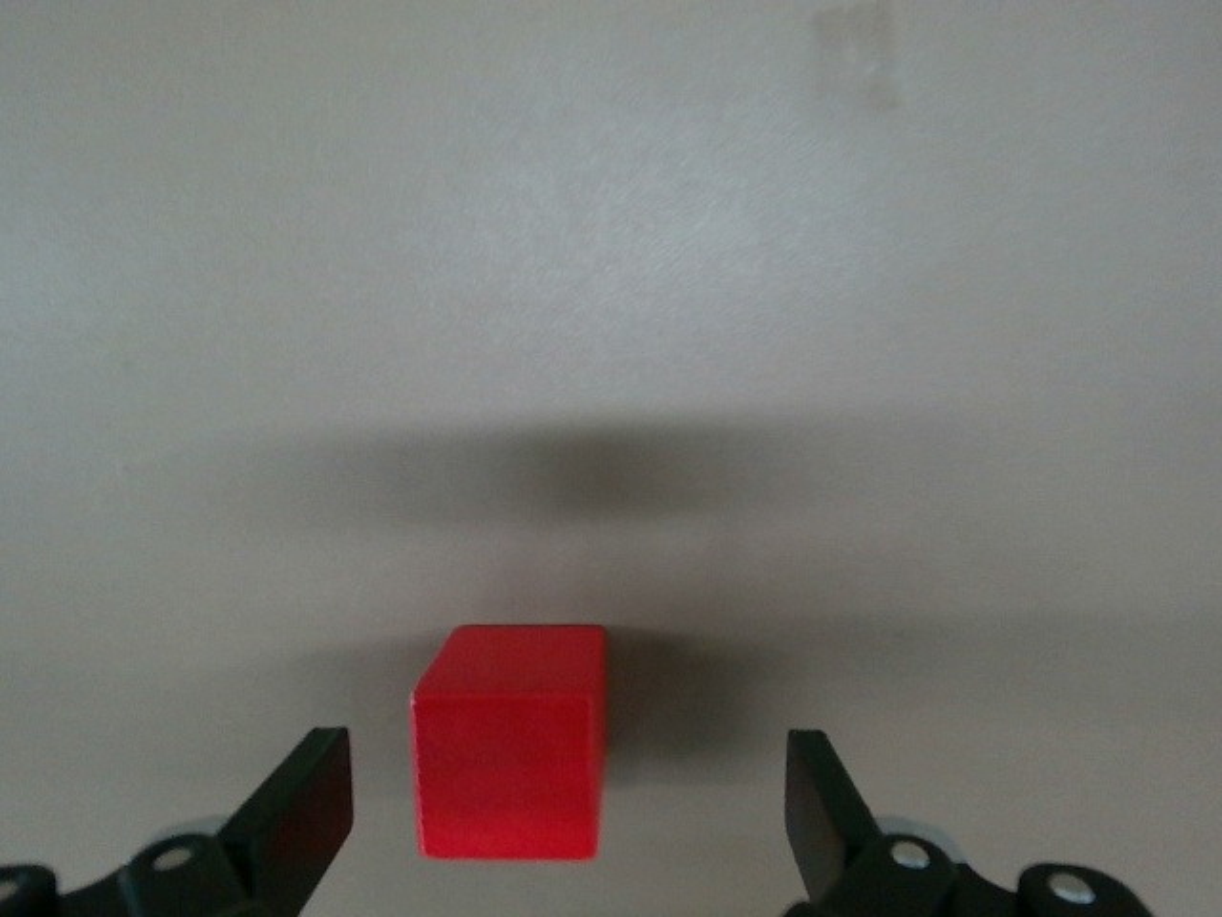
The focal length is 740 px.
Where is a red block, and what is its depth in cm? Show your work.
Position in the image: (510, 698)
Edges: (507, 627), (507, 858)
Apparent size = 858 - 627 = 231 px
Physical size ~ 6.4 cm
Distance = focal length * physical size / apparent size = 740 * 6.4 / 231 = 20.5 cm
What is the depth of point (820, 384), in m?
0.22
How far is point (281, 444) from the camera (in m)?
0.23
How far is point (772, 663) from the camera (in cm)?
23.7
